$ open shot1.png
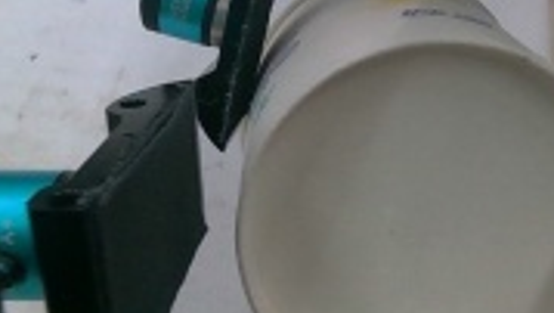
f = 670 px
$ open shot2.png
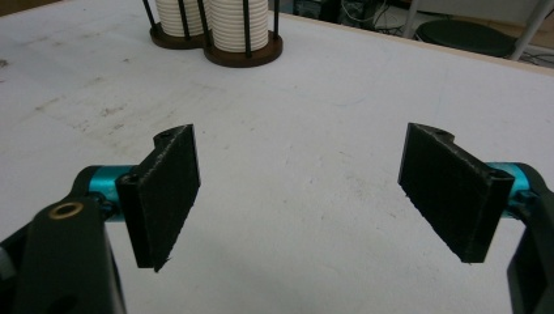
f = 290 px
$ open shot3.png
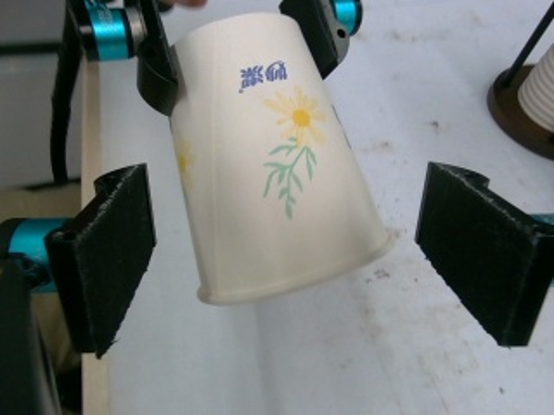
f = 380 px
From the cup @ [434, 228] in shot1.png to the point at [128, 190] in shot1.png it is 3.8 cm.
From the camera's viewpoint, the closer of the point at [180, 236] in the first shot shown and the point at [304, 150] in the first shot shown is the point at [304, 150] in the first shot shown.
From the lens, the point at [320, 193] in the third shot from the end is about 8.2 cm away.
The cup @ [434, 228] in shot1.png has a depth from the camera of 8.3 cm.
